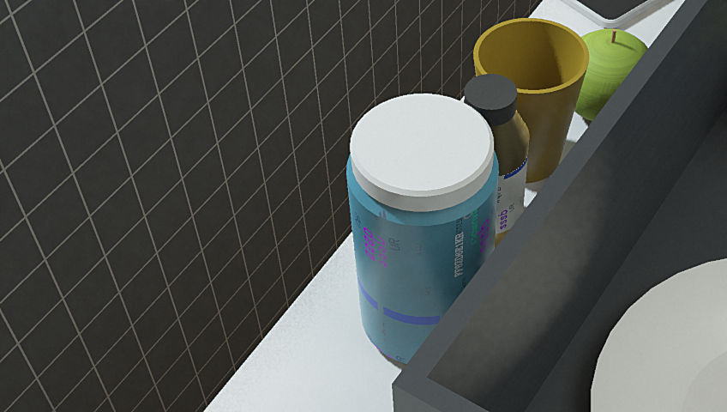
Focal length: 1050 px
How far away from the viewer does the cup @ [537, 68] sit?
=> About 27.3 in
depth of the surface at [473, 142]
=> About 20.4 in
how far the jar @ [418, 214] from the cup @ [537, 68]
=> About 8.8 in
